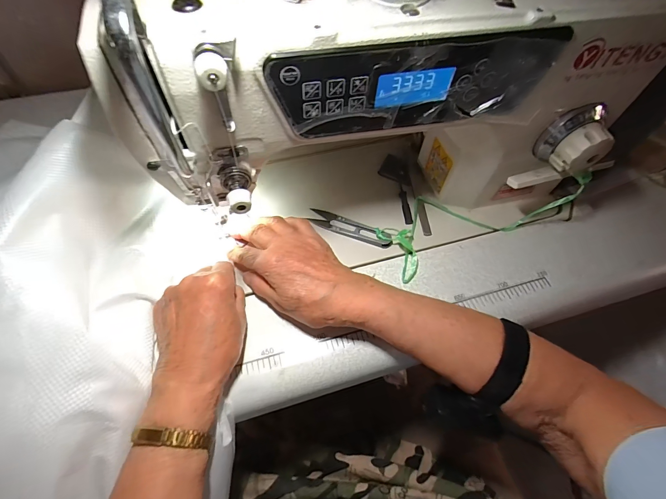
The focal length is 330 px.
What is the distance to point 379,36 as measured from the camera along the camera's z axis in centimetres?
19.8

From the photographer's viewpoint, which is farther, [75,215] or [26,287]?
[75,215]

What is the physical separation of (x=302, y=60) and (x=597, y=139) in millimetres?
262

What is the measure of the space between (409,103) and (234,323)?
0.719 ft

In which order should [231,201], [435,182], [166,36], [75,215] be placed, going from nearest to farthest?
[166,36], [231,201], [75,215], [435,182]

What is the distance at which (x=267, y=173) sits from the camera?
407mm

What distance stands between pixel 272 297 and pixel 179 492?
0.499 ft

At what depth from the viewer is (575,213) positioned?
38.6cm

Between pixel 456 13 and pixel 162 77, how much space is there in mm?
183

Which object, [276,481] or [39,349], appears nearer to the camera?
[39,349]

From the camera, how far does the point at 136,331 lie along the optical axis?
275 millimetres

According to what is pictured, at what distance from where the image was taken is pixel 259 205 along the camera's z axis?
0.390m

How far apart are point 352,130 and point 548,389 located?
9.84 inches

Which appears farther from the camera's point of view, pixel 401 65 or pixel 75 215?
pixel 75 215

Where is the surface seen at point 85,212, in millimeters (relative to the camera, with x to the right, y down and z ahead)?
(-211, -31, 281)

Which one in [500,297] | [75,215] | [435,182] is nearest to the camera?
[75,215]

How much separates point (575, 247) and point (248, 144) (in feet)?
1.181

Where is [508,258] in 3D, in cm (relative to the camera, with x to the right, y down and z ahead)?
(19.4, 1.0, 36.6)

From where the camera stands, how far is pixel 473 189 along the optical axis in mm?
365

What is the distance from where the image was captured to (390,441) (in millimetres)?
485

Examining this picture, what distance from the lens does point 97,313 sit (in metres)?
0.260

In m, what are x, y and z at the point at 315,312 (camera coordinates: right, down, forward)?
(-0.015, 0.055, 0.287)

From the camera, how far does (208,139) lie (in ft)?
0.750
